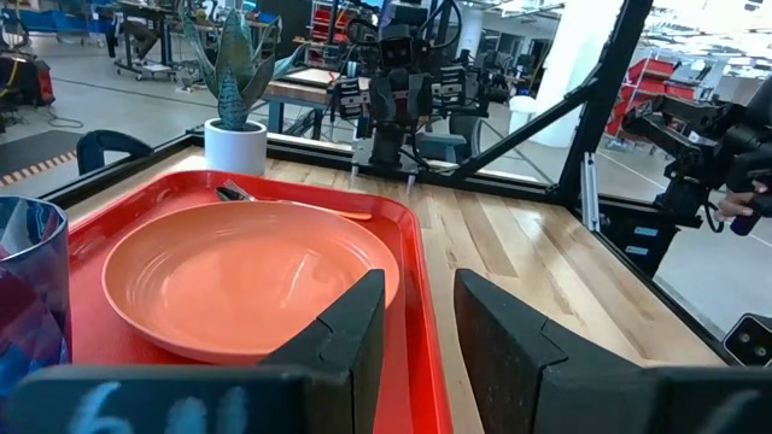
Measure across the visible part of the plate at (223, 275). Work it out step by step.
Actual span ≈ 23.6 cm
Edges: (103, 282), (398, 282)
Span in the image = 398 - 103 = 295 px
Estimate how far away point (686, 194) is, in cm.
78.1
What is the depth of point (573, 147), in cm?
74.0
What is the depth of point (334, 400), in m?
0.045
